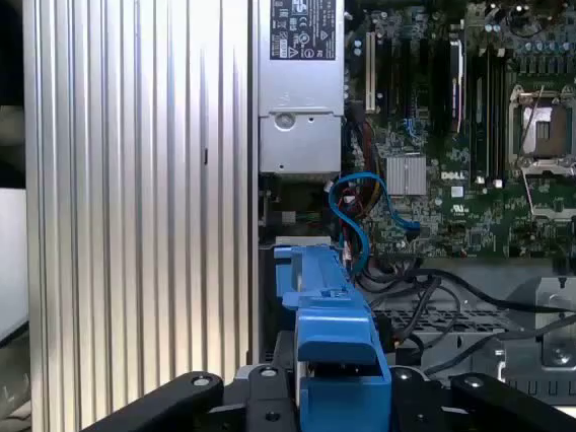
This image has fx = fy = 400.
Calculate the distance from the carrier @ [336, 361] to the surface at [494, 80]. Use inches.
Answer: 17.4
Is the surface at [534, 365] set back farther from the camera than the carrier @ [336, 361]?
Answer: yes
Tell me how far into the scene the surface at [80, 42] sits, measured from the camera. Use inches.
Answer: 18.9
Say whether the surface at [113, 329] is located less than 29 inches from the camera that shot this.
Answer: yes
Can you tell how far the surface at [363, 32] is from the camera in inches?
Answer: 17.4
